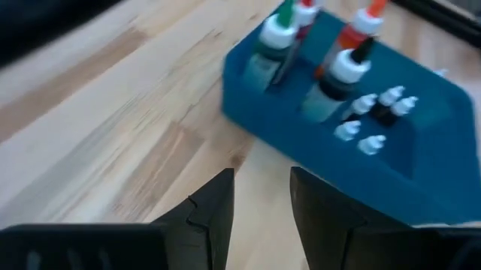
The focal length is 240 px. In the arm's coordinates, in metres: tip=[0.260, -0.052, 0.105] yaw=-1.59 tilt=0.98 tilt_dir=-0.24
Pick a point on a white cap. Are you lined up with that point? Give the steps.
White cap: at (276, 37)
Going straight down, the gripper lands at: (210, 235)
Gap right in the image ~ 0.026 m
Gap up in the image ~ 0.148 m
Image right, in the arm's axes = (cos(yaw), sin(yaw)) = (cos(-1.59), sin(-1.59)) = (-0.019, -1.000)
Image up, in the arm's axes = (-sin(yaw), cos(yaw)) = (1.000, -0.019)
Move = gap right * image right + gap up * image up = 0.026 * (-0.019, -1.000) + 0.148 * (1.000, -0.019) = (0.148, -0.029) m
Target = tip + move = (0.260, -0.052) + (0.148, -0.029) = (0.408, -0.081) m
Distance to move = sqrt(0.148**2 + (-0.029)**2) = 0.151 m
Lined up (within 0.02 m)? 0.151 >= 0.02, so no
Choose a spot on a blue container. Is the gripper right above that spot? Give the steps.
Blue container: at (440, 183)
Going straight down, the gripper lands at: (210, 235)
Gap right in the image ~ 0.228 m
Gap up in the image ~ 0.057 m
Image right, in the arm's axes = (cos(yaw), sin(yaw)) = (cos(-1.59), sin(-1.59)) = (-0.019, -1.000)
Image up, in the arm's axes = (-sin(yaw), cos(yaw)) = (1.000, -0.019)
Move = gap right * image right + gap up * image up = 0.228 * (-0.019, -1.000) + 0.057 * (1.000, -0.019) = (0.053, -0.229) m
Target = tip + move = (0.260, -0.052) + (0.053, -0.229) = (0.313, -0.281) m
Distance to move = sqrt(0.053**2 + (-0.229)**2) = 0.235 m
Lined up (within 0.02 m)? 0.235 >= 0.02, so no
